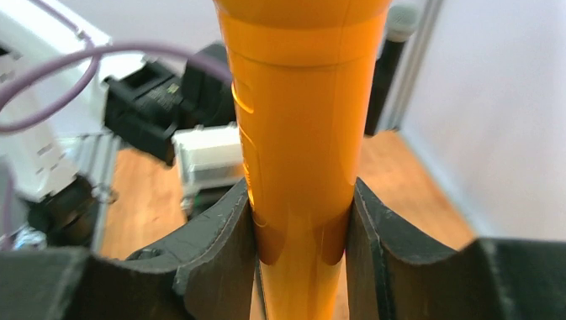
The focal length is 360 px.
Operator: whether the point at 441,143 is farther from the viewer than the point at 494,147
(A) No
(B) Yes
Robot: (B) Yes
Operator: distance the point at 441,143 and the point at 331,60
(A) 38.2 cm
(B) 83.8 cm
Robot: (B) 83.8 cm
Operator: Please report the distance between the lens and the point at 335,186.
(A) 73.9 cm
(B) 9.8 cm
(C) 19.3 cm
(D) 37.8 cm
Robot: (B) 9.8 cm
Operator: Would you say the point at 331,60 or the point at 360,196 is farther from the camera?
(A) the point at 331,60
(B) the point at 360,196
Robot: (B) the point at 360,196
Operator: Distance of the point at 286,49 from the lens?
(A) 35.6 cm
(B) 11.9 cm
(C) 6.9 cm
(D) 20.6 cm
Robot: (C) 6.9 cm
